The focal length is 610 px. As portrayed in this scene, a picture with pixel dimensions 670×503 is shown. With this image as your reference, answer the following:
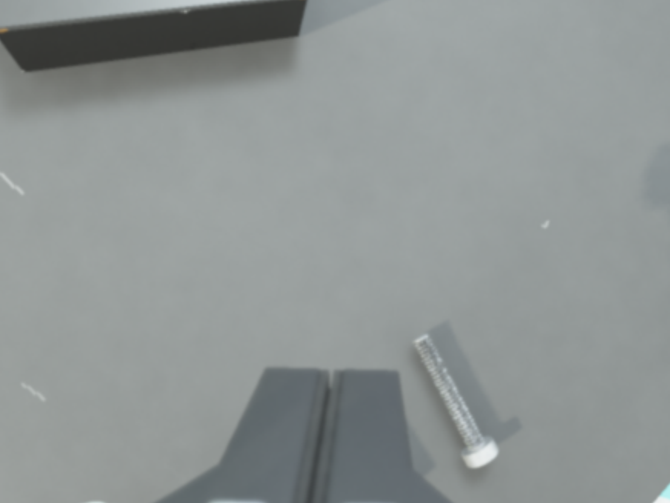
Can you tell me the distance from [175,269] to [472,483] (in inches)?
4.67

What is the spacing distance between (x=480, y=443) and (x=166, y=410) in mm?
98

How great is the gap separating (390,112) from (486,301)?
7.4cm

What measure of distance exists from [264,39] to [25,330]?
0.381 feet

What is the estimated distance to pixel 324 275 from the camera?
0.203m

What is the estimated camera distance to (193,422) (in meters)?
0.190

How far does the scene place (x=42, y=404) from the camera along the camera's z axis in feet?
0.603

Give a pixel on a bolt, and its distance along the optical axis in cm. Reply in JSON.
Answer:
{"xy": [457, 410], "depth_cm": 19.6}

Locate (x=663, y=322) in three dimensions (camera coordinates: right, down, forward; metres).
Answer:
(0.124, 0.027, 0.221)

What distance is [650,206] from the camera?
8.97 inches

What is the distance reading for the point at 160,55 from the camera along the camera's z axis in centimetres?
20.4

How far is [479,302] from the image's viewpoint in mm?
210

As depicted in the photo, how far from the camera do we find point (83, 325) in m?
0.189

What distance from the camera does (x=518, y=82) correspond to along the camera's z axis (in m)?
0.226

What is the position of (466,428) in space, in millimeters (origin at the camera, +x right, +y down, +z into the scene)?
(43, 57, 195)
